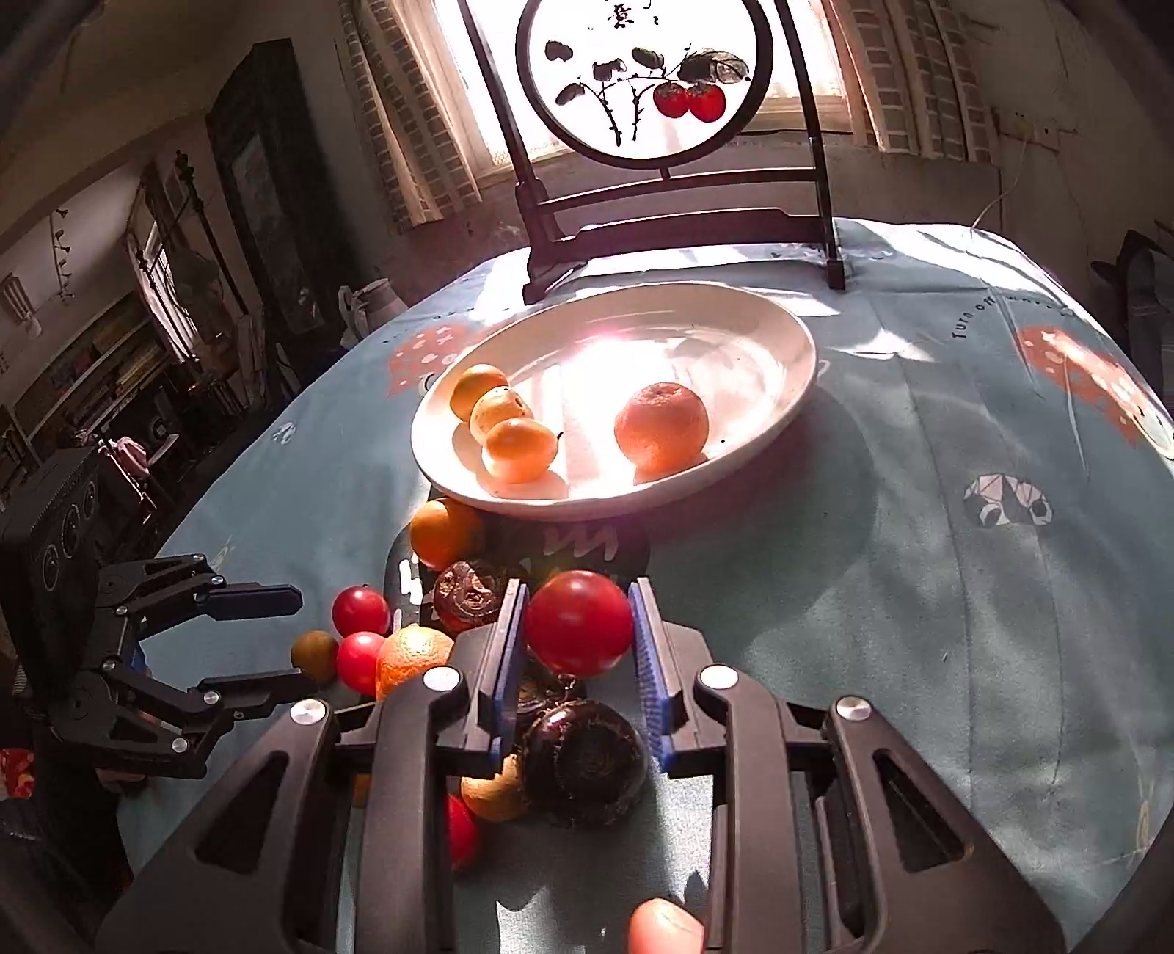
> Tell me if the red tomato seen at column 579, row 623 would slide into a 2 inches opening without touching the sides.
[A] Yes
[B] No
A
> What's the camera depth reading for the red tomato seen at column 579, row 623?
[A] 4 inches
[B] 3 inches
A
